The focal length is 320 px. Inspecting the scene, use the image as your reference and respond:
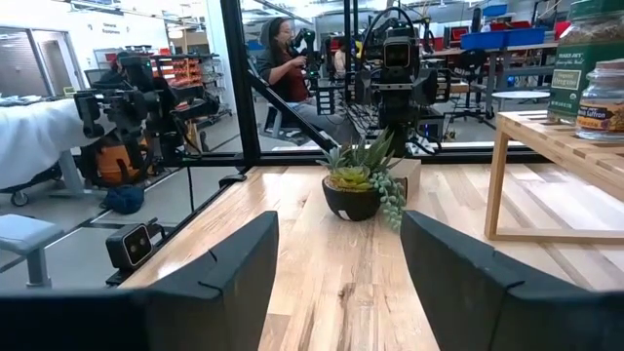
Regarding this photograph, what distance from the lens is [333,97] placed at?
2.137 meters

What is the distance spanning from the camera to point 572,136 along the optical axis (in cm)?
26.2

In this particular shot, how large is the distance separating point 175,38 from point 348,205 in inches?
177.75

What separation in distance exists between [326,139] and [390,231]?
1.128 ft

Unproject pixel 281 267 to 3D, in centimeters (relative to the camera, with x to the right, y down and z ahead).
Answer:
(-3.8, 11.5, 39.6)

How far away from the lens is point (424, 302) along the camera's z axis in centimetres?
9.0

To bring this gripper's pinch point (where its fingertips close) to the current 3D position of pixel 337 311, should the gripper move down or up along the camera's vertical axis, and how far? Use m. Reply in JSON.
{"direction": "down", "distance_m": 0.118}

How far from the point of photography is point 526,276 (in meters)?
0.062

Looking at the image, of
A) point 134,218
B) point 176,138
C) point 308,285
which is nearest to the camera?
point 308,285

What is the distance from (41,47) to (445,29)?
161.69 inches

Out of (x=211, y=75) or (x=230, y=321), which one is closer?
(x=230, y=321)

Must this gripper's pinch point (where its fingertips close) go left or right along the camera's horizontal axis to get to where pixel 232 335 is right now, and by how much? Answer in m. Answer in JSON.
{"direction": "left", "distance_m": 0.027}

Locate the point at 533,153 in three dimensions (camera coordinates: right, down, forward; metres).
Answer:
(0.475, -0.047, 0.671)

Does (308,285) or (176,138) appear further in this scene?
(176,138)

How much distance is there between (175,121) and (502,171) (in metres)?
0.736

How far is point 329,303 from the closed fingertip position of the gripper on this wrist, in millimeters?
249

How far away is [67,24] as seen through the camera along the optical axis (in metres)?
3.504

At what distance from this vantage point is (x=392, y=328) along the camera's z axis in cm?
29.2

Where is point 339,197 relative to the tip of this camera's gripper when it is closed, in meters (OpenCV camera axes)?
(0.032, 0.014, 0.365)

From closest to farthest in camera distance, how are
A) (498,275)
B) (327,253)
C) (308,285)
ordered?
(498,275)
(308,285)
(327,253)

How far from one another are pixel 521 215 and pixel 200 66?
13.469ft

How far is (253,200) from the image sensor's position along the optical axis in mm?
601

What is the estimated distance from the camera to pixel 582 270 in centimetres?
34.6

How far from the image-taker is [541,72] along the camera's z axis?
133.11 inches

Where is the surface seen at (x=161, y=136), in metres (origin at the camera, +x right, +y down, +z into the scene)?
(-0.393, -0.101, 0.825)

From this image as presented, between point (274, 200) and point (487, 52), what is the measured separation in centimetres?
321.7

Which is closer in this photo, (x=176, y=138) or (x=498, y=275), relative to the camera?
(x=498, y=275)
